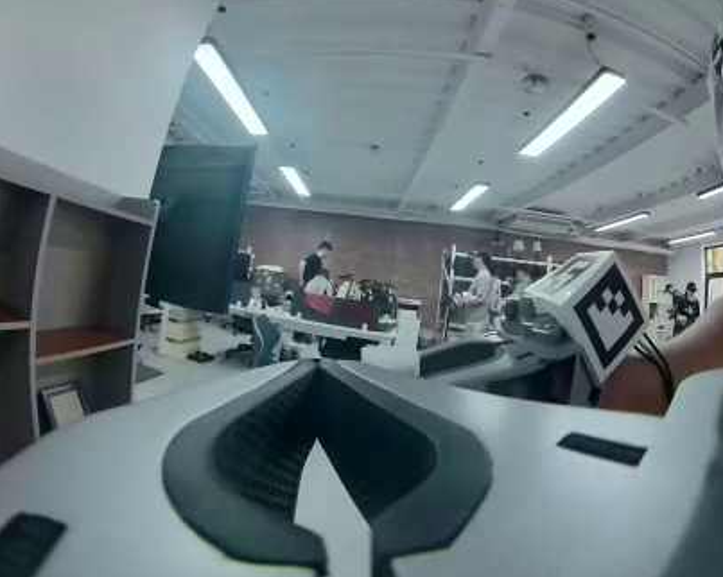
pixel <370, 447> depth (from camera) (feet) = 0.3
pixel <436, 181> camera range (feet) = 13.3
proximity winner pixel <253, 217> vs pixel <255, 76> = pixel <255, 76>
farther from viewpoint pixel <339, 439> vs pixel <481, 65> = pixel <481, 65>
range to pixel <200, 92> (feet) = 6.4
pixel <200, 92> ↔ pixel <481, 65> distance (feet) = 8.7
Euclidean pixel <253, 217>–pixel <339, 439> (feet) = 16.0
